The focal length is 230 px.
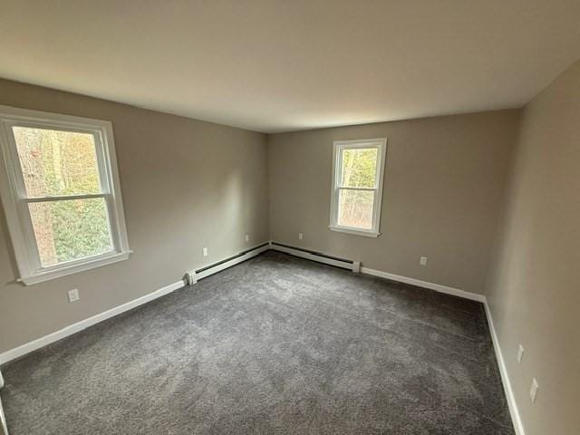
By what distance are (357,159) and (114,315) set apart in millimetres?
3801

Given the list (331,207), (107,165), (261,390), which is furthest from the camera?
(331,207)

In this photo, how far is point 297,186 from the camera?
430cm

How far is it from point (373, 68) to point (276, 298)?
2643 millimetres

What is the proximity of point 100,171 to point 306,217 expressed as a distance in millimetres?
3014

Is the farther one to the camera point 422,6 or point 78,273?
point 78,273

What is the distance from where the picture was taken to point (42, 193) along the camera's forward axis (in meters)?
2.09

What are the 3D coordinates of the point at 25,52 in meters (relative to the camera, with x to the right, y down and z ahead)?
(-1.57, -0.98, 1.38)

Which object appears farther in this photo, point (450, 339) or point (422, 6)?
point (450, 339)

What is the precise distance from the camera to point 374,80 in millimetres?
1742

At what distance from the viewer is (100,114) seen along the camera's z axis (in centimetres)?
235

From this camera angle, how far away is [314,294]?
123 inches

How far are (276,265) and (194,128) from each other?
2523mm

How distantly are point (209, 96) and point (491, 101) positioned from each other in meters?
2.73

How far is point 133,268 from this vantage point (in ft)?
9.09

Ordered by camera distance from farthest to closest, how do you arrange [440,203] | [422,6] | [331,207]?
[331,207] > [440,203] > [422,6]

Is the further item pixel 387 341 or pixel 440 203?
pixel 440 203

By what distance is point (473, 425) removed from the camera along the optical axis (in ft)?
4.96

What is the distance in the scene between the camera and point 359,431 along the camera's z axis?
4.80 feet

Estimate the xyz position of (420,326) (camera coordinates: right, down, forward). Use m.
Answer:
(1.40, 1.17, 2.47)

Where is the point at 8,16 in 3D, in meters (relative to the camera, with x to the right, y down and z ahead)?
(-1.26, -0.90, 1.04)

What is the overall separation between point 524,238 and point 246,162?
12.0 ft

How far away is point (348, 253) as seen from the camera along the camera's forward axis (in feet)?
12.9
